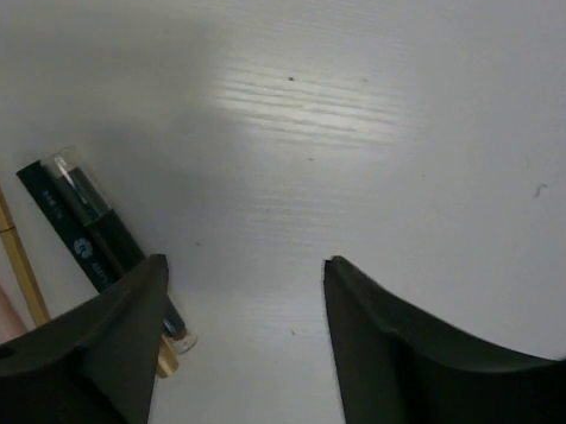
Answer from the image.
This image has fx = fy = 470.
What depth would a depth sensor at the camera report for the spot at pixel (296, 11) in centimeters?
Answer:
23 centimeters
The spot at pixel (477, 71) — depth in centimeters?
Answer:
25 centimeters
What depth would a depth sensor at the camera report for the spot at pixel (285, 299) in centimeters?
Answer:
27 centimeters
